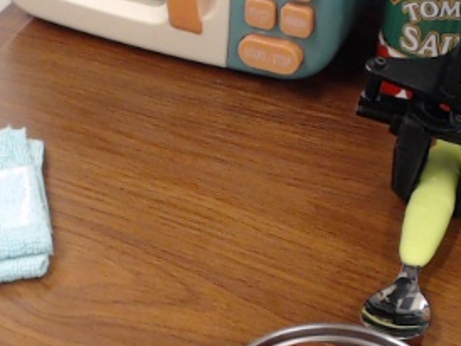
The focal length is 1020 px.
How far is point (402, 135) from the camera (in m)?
0.488
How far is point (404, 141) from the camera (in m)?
0.489
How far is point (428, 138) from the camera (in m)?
0.484
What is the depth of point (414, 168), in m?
0.500
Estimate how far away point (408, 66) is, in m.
0.482
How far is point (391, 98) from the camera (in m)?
0.494
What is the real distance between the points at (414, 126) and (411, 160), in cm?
2.1
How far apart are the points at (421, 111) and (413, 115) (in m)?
0.005
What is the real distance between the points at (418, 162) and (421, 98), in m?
0.031
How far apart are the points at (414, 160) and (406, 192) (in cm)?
2.3
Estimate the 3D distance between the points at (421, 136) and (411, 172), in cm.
2.3
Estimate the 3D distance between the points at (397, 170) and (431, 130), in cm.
3.1
